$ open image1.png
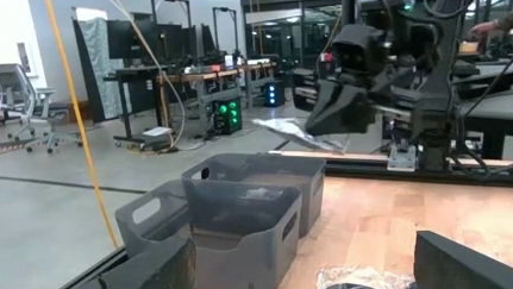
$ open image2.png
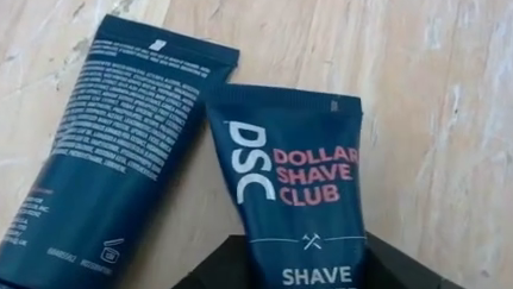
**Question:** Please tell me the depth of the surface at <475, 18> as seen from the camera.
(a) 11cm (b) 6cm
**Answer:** a

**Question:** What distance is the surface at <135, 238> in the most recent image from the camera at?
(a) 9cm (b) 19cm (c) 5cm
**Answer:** a

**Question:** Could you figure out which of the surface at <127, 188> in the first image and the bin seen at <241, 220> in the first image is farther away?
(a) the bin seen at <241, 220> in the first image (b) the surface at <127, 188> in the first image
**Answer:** b

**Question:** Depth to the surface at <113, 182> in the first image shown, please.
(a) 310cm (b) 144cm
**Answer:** a

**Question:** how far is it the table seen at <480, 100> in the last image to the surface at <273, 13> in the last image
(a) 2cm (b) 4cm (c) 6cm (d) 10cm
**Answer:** c

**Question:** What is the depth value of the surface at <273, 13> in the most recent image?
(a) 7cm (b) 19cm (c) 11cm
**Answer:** c

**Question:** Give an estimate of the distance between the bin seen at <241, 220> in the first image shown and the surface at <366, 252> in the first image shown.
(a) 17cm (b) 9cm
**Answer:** a

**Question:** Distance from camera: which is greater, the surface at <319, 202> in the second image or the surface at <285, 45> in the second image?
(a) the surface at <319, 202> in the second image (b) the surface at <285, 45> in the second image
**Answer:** b

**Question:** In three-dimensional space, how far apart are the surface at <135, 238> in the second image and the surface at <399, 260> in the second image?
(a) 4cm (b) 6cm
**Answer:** b

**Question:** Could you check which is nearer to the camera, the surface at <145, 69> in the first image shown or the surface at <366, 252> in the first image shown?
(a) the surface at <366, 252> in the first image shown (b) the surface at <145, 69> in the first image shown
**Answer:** a

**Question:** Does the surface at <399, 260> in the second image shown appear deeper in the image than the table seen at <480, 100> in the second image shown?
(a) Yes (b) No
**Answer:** b

